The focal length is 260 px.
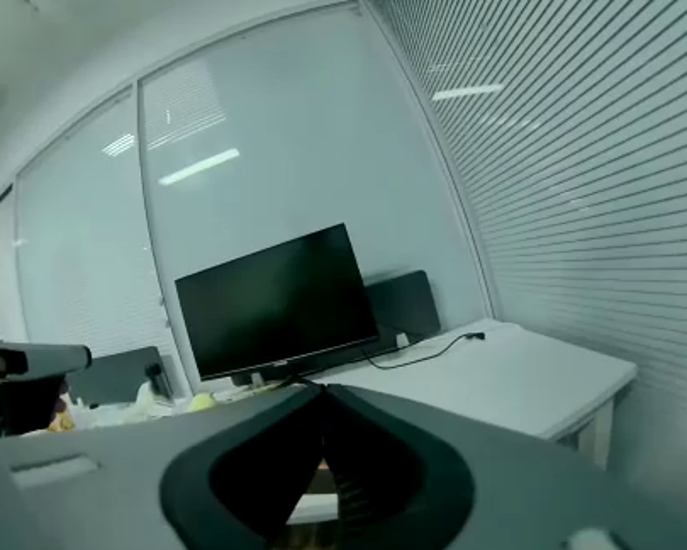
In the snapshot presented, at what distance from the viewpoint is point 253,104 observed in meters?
0.888

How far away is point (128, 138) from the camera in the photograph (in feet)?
2.933

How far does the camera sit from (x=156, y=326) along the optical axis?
0.902m

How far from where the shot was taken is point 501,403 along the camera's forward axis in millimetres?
415

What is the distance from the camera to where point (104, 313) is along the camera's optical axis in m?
0.909

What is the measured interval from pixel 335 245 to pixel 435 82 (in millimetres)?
667

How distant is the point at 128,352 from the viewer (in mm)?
869

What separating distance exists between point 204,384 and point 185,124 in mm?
1094

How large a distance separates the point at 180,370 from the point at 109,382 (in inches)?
16.50

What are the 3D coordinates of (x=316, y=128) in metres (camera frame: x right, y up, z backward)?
(-0.100, 0.557, -0.885)

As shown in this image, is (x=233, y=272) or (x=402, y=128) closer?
(x=233, y=272)

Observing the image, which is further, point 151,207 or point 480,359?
point 151,207

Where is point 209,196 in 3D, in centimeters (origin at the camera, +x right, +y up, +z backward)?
(-51.8, 30.4, -89.4)

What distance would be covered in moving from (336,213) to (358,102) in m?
0.460

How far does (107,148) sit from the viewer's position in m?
0.897

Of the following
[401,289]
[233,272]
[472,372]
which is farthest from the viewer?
[401,289]

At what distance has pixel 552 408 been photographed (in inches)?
13.41

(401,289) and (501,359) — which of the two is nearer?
(501,359)

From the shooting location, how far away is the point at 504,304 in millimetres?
792

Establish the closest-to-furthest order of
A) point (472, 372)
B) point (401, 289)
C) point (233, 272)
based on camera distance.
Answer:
point (472, 372) < point (233, 272) < point (401, 289)

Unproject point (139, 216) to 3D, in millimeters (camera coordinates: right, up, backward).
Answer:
(-866, 245, -897)

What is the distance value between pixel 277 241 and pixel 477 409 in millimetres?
770

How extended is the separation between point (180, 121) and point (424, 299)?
124.0 cm
